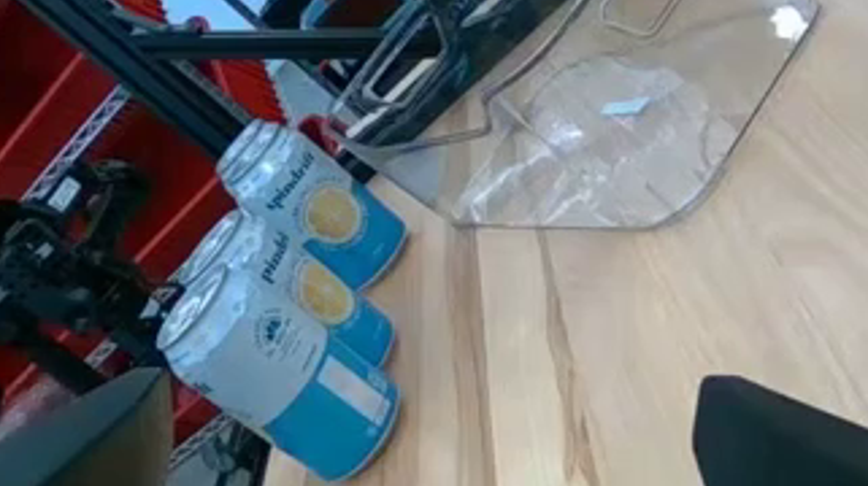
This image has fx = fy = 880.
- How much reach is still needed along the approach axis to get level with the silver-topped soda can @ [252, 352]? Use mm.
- ~286 mm
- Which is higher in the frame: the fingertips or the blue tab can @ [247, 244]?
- the blue tab can @ [247, 244]
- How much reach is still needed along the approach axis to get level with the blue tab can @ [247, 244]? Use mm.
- ~360 mm
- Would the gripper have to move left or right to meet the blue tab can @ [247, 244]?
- left
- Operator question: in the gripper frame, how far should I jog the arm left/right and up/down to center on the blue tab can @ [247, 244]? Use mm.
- 71 mm to the left and 114 mm down
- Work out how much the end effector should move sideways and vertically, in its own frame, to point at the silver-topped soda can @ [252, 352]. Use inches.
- 2.4 in to the left and 5.6 in down
